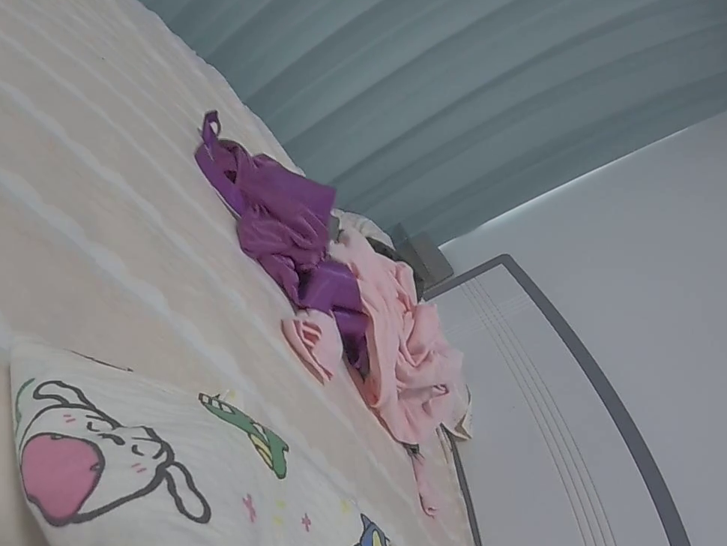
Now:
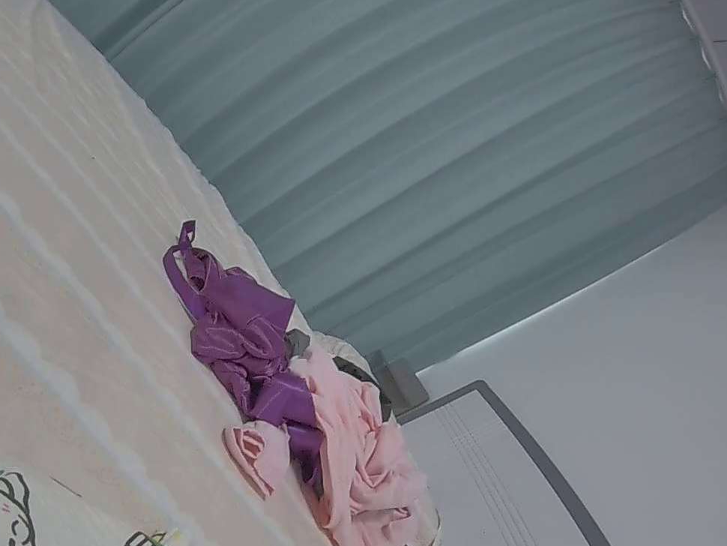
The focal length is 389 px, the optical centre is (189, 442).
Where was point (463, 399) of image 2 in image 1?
[488, 273]
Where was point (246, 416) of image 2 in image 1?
[297, 306]
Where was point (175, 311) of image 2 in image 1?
[217, 208]
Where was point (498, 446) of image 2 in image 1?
[526, 322]
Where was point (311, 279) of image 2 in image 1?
[322, 154]
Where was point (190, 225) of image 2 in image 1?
[212, 116]
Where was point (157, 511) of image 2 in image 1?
[249, 404]
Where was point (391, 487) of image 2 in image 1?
[432, 365]
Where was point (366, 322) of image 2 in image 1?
[383, 195]
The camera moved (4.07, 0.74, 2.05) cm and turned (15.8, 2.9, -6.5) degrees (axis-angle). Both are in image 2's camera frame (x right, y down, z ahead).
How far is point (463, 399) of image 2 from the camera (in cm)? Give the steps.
In image 1: (488, 273)
Lens distortion: too large to triangulate
Depth ~ 118.6 cm
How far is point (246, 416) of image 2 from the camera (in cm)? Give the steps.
In image 1: (297, 306)
Lens distortion: too large to triangulate
Depth ~ 37.9 cm
